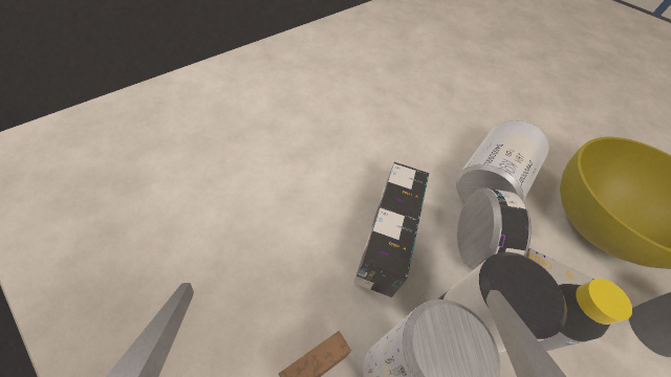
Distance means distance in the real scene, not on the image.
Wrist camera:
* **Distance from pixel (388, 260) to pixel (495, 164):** 165 mm
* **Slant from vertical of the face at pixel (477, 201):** 0 deg
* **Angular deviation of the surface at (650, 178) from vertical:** 21 deg
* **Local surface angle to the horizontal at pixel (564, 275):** 0 deg
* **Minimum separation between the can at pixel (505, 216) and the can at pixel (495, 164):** 6 mm
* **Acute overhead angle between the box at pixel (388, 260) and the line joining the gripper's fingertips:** 72 deg
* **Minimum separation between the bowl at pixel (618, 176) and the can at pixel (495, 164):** 23 mm
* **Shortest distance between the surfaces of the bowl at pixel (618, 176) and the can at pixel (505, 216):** 78 mm
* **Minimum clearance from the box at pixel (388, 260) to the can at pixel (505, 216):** 49 mm
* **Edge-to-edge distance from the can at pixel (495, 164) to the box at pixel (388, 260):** 47 mm
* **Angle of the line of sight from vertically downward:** 36 deg
